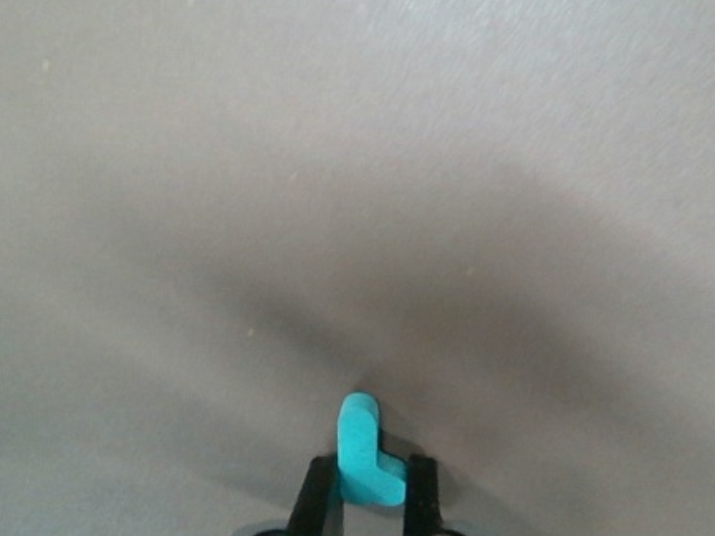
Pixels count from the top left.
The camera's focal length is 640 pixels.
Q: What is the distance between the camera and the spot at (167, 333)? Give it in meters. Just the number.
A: 0.155
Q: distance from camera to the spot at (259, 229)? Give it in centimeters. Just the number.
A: 14.6
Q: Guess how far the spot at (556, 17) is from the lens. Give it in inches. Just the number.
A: 5.0
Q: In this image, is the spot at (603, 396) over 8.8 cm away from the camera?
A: Yes.
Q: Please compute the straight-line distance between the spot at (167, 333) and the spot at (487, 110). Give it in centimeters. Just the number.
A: 8.9
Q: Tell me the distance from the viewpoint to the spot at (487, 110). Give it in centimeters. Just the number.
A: 13.3
